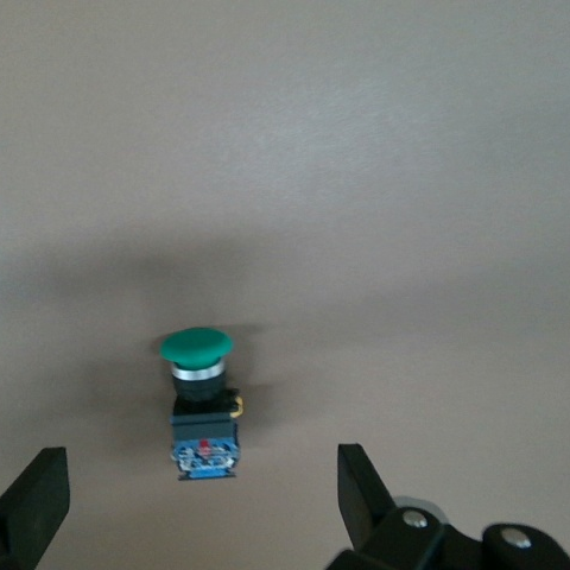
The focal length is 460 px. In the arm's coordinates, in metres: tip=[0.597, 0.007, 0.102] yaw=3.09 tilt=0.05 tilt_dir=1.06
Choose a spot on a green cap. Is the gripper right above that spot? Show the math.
Green cap: at (195, 349)
Going straight down, the gripper lands at: (214, 375)
Error right in the picture ≈ -0.010 m
Error up in the picture ≈ 0.015 m
Picture right, in the arm's axes = (cos(yaw), sin(yaw)) = (cos(3.09), sin(3.09)) = (-0.999, 0.052)
Picture up, in the arm's axes = (-sin(yaw), cos(yaw)) = (-0.052, -0.999)
Move = error right × picture right + error up × picture up = -0.010 × (-0.999, 0.052) + 0.015 × (-0.052, -0.999) = (0.009, -0.016) m
New position = tip + move = (0.597, 0.007) + (0.009, -0.016) = (0.606, -0.009) m
Distance to move = √(0.009² + (-0.016)²) = 0.018 m
Lined up (within 0.02 m)? 0.018 < 0.02, so yes
